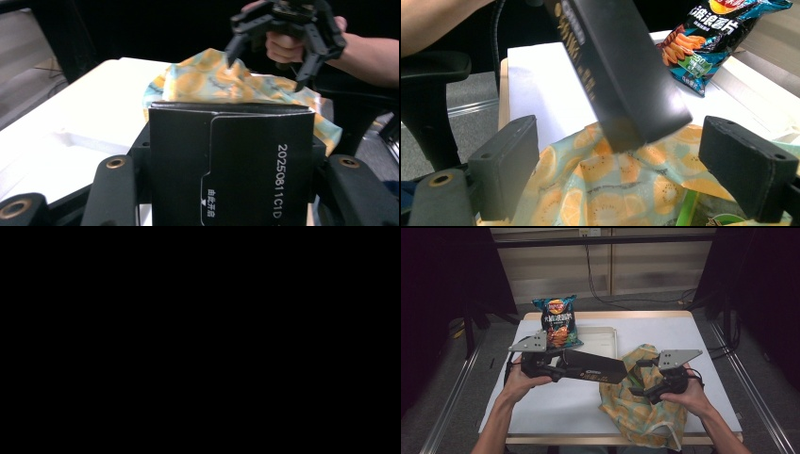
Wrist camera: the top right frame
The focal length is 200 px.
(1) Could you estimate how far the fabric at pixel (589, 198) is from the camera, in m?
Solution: 0.195
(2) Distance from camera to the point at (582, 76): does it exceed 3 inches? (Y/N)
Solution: Y
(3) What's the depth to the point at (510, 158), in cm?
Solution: 7.3
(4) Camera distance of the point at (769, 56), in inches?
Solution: 52.1
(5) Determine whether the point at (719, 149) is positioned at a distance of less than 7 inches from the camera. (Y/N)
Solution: Y
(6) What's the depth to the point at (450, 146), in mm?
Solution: 485
